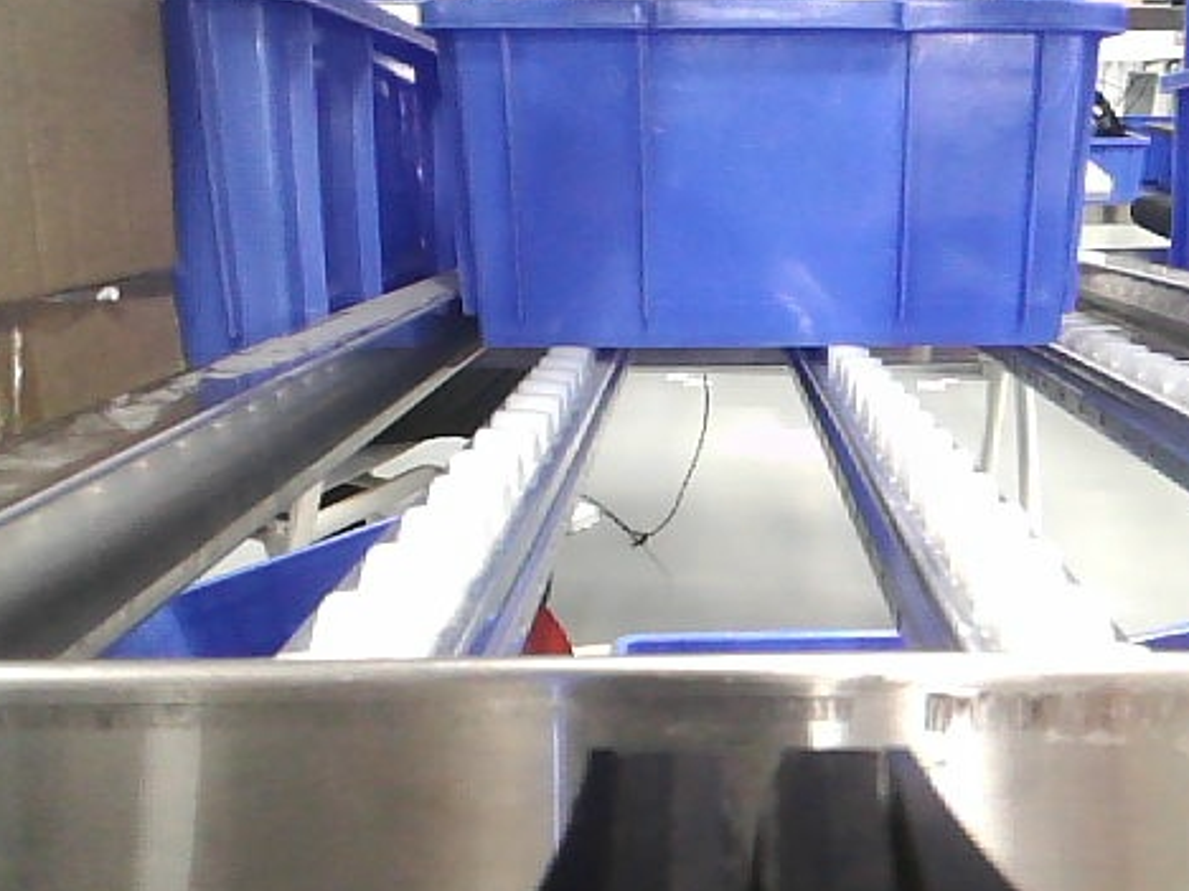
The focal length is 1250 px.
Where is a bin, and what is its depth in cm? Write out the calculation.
Pixel: (697, 173)
Edges: (463, 173), (1081, 173)
Size in pixels = 1081 - 463 = 618 px
Physical size ≈ 32.8 cm
Depth = focal length × physical size / size in pixels = 1250 × 32.8 / 618 = 66.3 cm
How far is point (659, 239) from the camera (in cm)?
67.1
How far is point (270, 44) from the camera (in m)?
0.56
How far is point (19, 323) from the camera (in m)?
0.41
